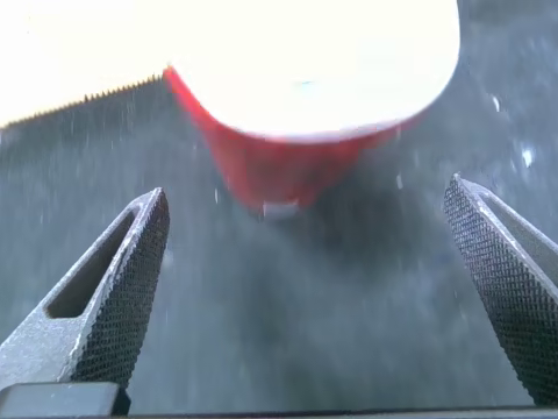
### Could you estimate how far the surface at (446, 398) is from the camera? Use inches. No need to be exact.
8 inches

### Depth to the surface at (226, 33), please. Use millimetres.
61 millimetres

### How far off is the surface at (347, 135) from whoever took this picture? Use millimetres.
63 millimetres

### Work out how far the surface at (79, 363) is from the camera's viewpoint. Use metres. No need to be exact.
0.07 metres

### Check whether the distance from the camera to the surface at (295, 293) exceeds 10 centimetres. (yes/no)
yes

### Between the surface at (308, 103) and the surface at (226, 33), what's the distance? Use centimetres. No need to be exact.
2 centimetres

